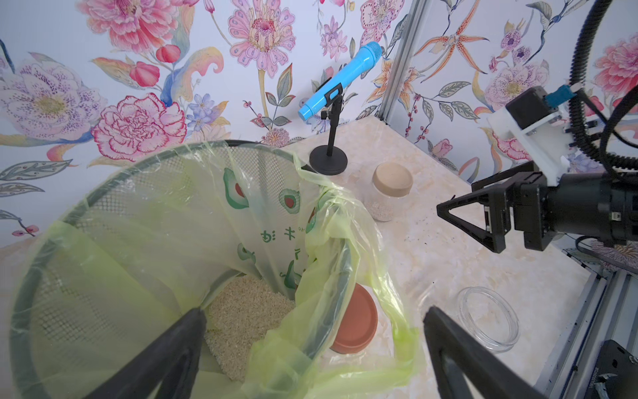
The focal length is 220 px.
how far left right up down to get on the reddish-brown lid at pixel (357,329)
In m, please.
right by 0.054m; down by 0.186m
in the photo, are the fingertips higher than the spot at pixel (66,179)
no
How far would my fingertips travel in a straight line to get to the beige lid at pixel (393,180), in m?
approx. 0.412m
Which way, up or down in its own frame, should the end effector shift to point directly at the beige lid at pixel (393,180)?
down
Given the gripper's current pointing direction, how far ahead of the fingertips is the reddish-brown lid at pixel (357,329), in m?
approx. 0.121m
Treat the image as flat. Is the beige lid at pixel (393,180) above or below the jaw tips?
above
